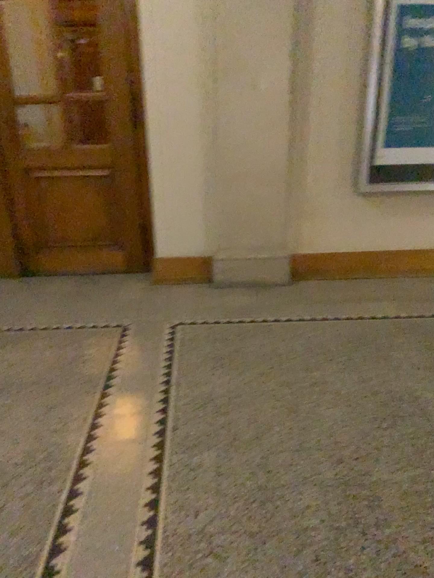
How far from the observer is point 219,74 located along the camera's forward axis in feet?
11.0

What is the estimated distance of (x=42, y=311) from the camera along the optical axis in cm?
343

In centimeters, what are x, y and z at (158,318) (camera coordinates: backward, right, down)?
(-329, -40, 25)

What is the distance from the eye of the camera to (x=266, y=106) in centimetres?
340

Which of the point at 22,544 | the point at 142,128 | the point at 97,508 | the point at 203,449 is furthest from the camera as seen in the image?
the point at 142,128

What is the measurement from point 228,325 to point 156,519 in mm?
1588

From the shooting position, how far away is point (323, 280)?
386cm

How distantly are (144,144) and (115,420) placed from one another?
212cm

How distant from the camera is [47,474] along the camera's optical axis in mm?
1944

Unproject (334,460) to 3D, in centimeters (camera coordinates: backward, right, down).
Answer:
(-199, 49, 74)

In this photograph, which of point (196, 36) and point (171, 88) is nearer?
point (196, 36)

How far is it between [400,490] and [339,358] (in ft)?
3.21

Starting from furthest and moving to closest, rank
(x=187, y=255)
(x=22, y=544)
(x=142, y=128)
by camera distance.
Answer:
1. (x=187, y=255)
2. (x=142, y=128)
3. (x=22, y=544)

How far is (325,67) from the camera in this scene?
11.1 feet

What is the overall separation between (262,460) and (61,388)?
1.14m

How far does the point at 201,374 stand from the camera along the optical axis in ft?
8.57

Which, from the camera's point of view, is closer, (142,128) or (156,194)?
(142,128)

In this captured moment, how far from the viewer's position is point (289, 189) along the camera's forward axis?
3635 mm

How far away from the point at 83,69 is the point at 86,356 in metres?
2.14

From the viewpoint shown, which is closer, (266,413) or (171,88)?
(266,413)

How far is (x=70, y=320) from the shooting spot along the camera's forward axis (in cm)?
329

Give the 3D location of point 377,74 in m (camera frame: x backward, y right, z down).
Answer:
(-3.37, 1.14, -1.47)

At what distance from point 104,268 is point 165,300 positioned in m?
0.84
